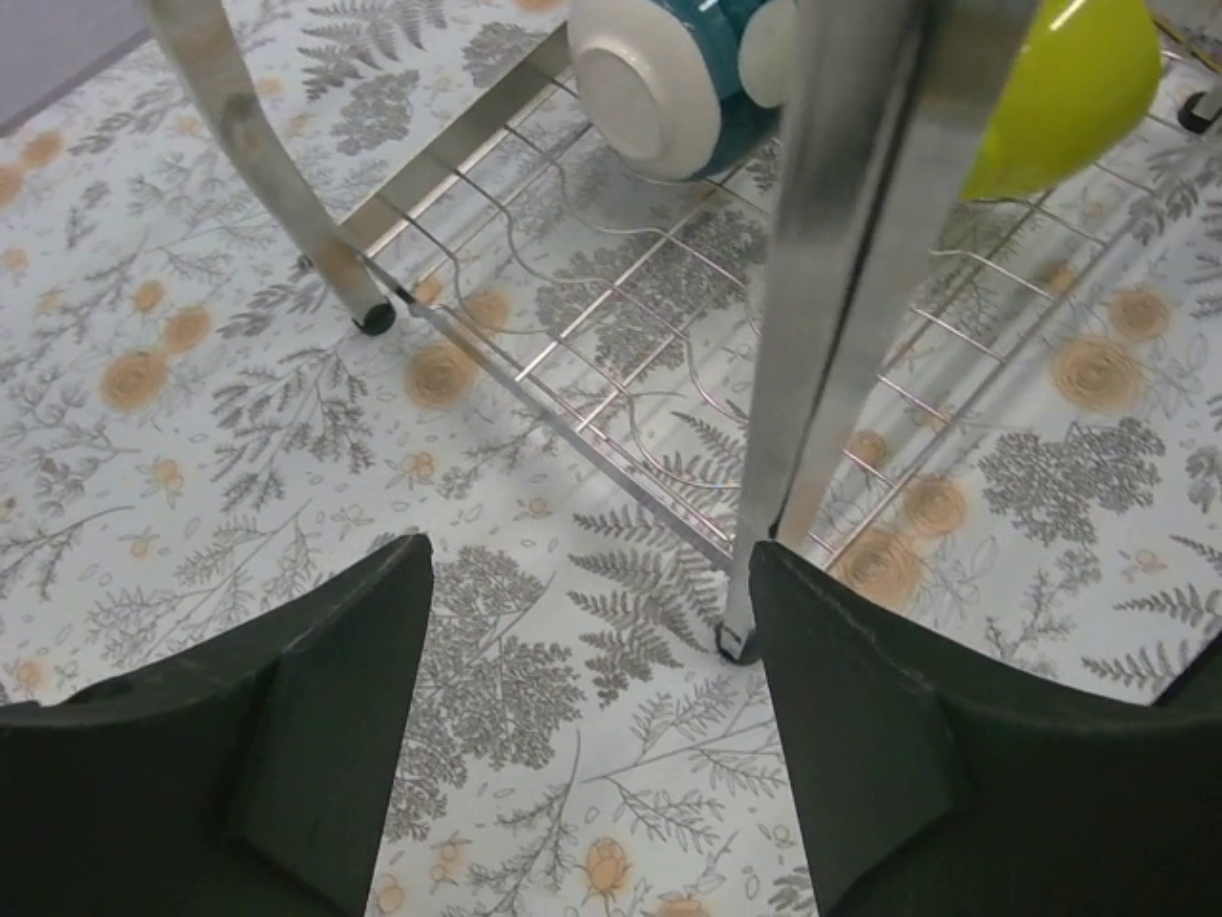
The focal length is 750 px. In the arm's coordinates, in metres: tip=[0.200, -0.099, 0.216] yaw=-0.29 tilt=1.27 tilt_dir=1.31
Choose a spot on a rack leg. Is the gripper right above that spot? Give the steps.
Rack leg: at (193, 33)
Spot straight below the gripper: (639, 674)
Gap right in the image ≈ -0.123 m
Gap up in the image ≈ 0.168 m
Image right, in the arm's axes = (cos(yaw), sin(yaw)) = (cos(-0.29), sin(-0.29)) = (0.958, -0.286)
Image up, in the arm's axes = (-sin(yaw), cos(yaw)) = (0.286, 0.958)
Move = gap right × image right + gap up × image up = -0.123 × (0.958, -0.286) + 0.168 × (0.286, 0.958) = (-0.070, 0.196) m
Goal = tip + move = (0.200, -0.099) + (-0.070, 0.196) = (0.130, 0.097) m
Length of the move = √((-0.070)² + 0.196²) = 0.208 m
Lined up (within 0.02 m)? 0.208 ≥ 0.02, so no
